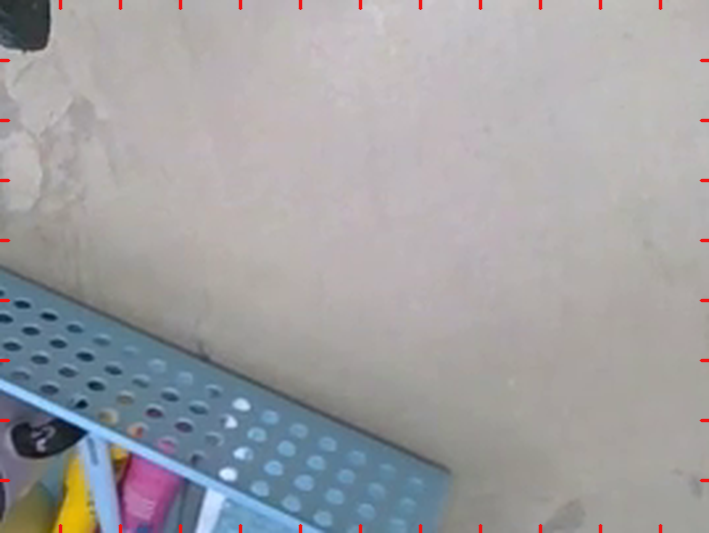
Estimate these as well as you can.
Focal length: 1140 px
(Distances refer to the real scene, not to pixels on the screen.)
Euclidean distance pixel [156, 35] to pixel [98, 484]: 9 inches
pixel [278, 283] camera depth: 21 inches
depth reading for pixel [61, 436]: 20 inches
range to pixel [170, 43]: 19 inches
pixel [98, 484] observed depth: 22 inches
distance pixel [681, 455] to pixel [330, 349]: 6 inches
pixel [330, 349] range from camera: 21 inches
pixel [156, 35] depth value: 19 inches
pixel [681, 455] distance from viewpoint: 20 inches
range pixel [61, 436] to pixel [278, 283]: 5 inches
